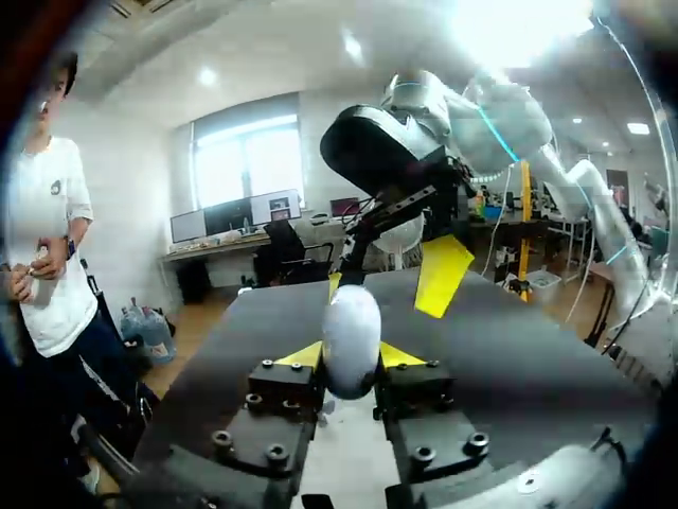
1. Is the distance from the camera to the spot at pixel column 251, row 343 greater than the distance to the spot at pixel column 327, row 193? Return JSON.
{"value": false}
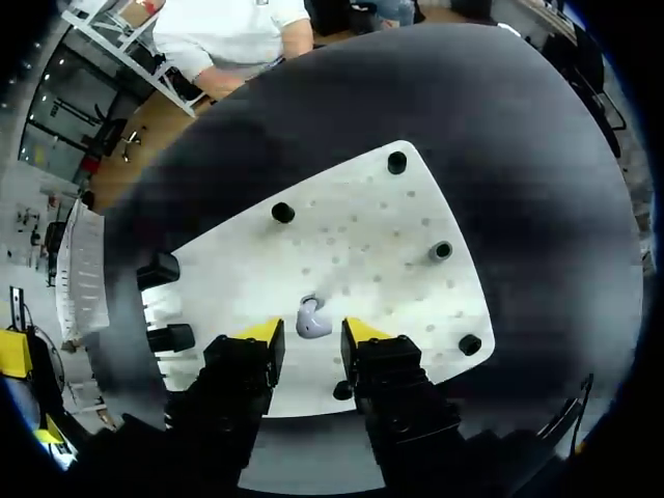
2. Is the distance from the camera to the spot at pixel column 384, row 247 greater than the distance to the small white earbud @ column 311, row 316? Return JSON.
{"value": true}
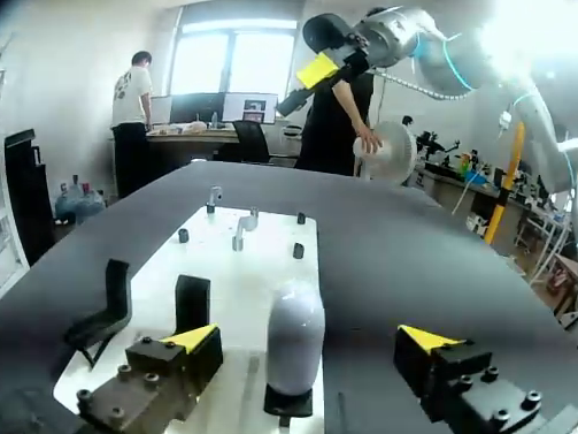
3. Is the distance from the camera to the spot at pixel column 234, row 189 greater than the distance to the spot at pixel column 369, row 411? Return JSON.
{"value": true}
